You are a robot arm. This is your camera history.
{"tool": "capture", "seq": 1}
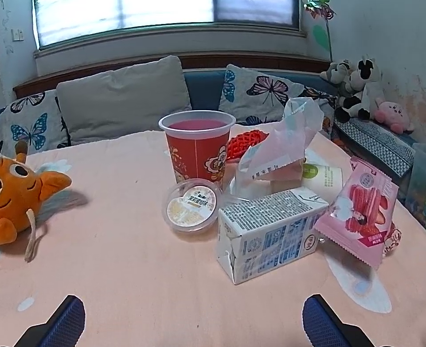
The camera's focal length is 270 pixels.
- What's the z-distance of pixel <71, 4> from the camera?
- 1.589 meters
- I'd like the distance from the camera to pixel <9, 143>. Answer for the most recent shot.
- 1.042 meters
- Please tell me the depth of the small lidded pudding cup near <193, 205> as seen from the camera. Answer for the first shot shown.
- 0.306 meters
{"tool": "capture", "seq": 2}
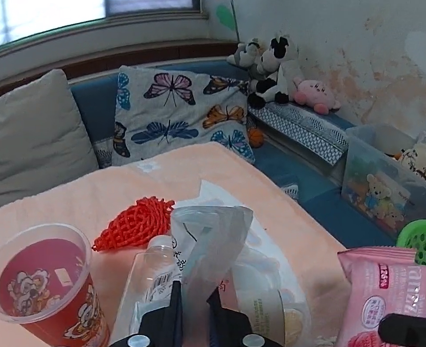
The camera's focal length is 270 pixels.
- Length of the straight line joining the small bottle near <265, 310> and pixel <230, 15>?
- 1.614 meters
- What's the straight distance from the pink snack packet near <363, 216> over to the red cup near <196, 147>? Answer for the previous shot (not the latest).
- 0.192 meters
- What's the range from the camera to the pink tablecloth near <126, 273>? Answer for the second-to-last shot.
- 0.256 meters
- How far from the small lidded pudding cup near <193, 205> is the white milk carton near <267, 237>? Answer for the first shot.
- 0.105 meters
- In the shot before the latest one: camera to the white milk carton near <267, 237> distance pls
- 0.229 meters
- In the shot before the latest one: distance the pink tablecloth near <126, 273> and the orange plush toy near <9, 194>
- 0.195 meters
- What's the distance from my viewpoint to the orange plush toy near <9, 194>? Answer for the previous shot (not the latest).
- 0.282 meters
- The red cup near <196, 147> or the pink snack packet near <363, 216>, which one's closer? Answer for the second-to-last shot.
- The pink snack packet
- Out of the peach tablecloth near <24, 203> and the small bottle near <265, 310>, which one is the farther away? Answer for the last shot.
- The peach tablecloth
